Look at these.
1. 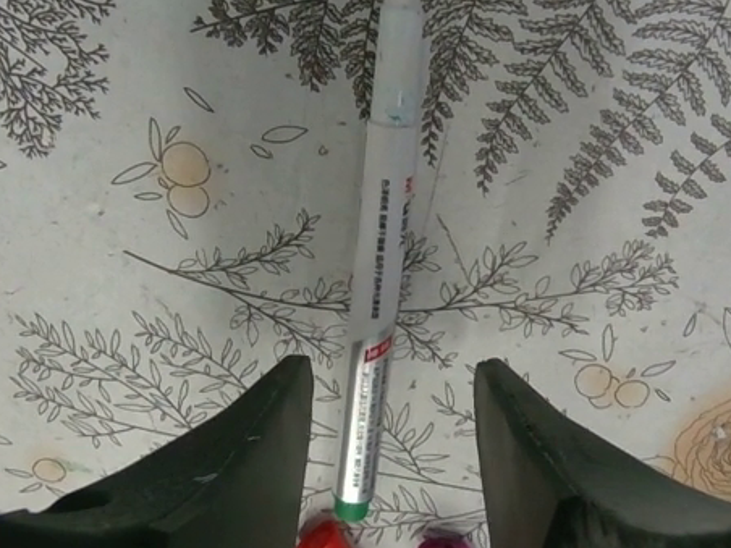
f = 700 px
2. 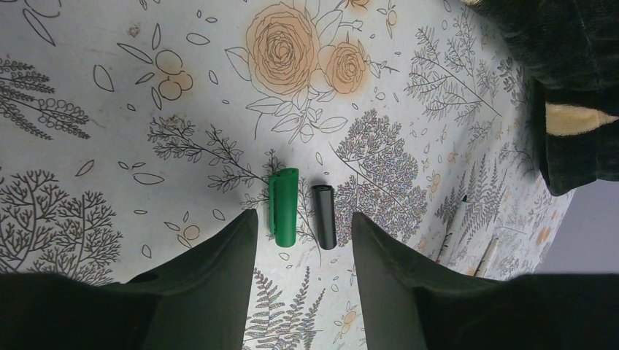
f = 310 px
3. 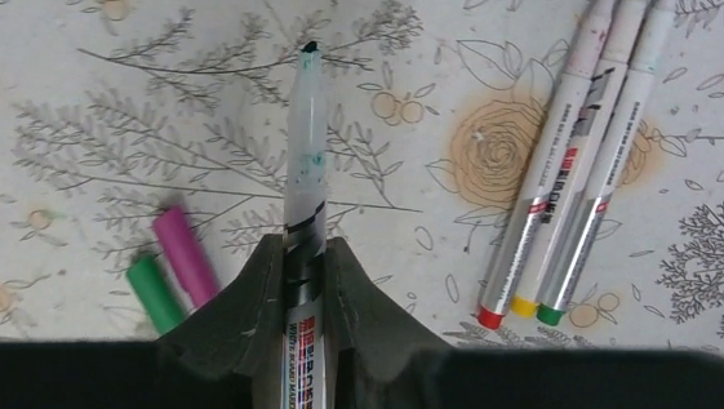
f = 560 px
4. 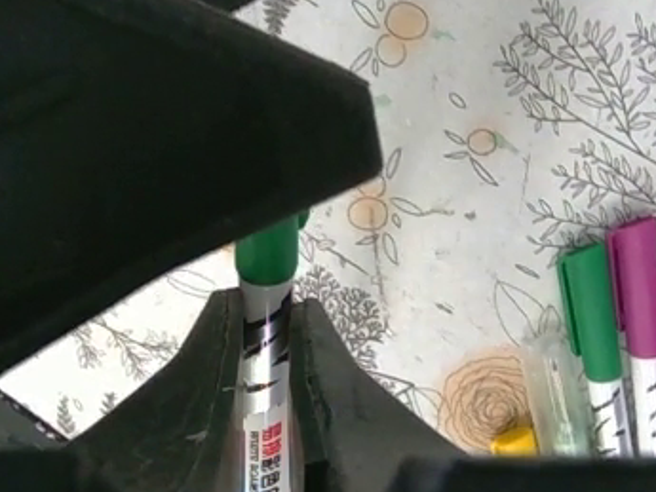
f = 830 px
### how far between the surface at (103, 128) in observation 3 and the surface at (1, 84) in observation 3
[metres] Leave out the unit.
0.040

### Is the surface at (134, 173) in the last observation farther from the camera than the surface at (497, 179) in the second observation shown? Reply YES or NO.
NO

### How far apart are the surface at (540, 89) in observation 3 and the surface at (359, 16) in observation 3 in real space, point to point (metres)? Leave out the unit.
0.071

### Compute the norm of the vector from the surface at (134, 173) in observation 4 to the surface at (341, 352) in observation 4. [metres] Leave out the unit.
0.043

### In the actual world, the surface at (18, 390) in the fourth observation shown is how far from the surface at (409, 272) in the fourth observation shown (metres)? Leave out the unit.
0.158

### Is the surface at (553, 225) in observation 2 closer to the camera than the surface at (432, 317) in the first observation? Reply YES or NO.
NO

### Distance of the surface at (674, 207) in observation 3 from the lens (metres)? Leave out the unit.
0.225

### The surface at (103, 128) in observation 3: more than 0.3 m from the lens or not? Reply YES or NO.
NO

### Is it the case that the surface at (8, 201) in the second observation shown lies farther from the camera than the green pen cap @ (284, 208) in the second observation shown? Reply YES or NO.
NO

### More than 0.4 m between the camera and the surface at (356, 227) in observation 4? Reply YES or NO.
NO

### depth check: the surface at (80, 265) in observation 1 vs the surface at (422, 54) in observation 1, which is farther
surface at (80, 265) in observation 1

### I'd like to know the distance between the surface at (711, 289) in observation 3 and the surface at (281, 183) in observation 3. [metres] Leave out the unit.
0.177

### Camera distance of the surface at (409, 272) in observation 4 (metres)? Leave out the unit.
0.267

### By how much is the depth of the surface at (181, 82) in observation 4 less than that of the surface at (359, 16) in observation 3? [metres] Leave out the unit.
0.115

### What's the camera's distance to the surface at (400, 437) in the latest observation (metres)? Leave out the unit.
0.084

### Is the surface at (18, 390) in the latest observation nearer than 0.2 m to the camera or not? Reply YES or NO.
NO

